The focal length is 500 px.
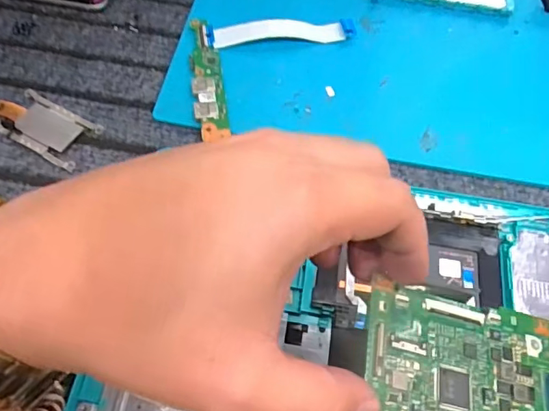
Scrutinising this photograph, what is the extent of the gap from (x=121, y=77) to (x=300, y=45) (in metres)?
0.13

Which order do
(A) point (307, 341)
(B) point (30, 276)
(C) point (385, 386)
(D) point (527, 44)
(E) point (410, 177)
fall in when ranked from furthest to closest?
(D) point (527, 44)
(E) point (410, 177)
(A) point (307, 341)
(C) point (385, 386)
(B) point (30, 276)

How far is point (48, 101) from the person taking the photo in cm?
33.6

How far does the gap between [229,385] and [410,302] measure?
0.321ft

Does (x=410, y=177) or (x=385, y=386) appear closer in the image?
(x=385, y=386)

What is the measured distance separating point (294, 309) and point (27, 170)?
184 millimetres

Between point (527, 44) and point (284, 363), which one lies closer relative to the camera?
point (284, 363)

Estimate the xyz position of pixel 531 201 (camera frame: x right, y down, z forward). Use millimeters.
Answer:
(162, -2, 319)

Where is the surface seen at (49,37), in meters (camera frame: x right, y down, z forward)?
(-0.163, -0.122, 0.367)

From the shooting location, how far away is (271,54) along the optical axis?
0.37 metres

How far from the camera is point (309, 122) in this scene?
33.7cm

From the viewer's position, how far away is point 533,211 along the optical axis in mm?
311

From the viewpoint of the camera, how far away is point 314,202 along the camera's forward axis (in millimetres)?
158

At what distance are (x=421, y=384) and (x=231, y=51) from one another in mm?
258

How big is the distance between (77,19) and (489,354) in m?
0.35

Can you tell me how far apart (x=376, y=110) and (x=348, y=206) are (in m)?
0.20

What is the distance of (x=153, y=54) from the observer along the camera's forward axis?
0.36 metres

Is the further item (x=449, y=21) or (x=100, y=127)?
(x=449, y=21)

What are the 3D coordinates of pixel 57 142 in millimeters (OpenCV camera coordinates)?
(-136, -40, 317)

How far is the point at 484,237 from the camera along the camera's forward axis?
0.30 meters

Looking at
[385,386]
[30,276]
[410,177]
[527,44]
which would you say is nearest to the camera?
[30,276]

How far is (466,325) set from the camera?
0.22m

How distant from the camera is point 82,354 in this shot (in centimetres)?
14.5
